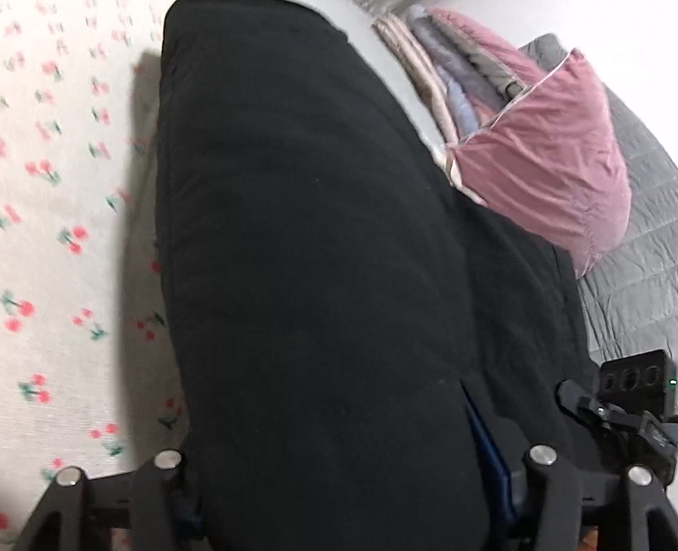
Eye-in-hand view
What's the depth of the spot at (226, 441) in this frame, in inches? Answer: 2.9 inches
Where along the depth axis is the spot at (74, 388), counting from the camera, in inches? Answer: 4.1 inches
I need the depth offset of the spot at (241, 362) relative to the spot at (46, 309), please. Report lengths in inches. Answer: -1.0 inches
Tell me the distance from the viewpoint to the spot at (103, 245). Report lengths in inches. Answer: 5.5 inches
